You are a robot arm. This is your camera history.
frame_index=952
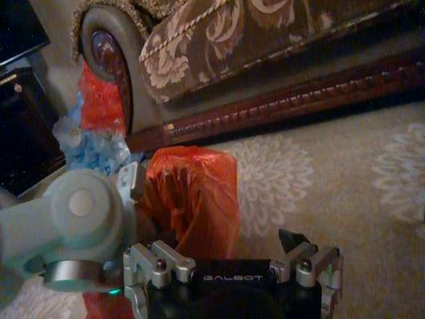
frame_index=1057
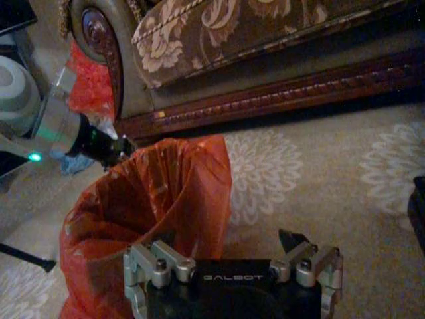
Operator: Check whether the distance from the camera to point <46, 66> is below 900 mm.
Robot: No.
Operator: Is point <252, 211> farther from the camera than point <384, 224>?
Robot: Yes.
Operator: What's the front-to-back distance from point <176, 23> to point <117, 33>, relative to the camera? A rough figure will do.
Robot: 159 mm.
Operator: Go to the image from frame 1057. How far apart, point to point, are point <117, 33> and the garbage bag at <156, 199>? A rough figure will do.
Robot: 693 mm.
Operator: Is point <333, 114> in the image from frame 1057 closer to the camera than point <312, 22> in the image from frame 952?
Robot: No.
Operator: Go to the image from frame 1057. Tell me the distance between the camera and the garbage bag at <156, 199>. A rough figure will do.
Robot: 458 mm.
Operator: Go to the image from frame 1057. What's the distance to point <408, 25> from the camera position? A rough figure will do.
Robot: 604 mm.
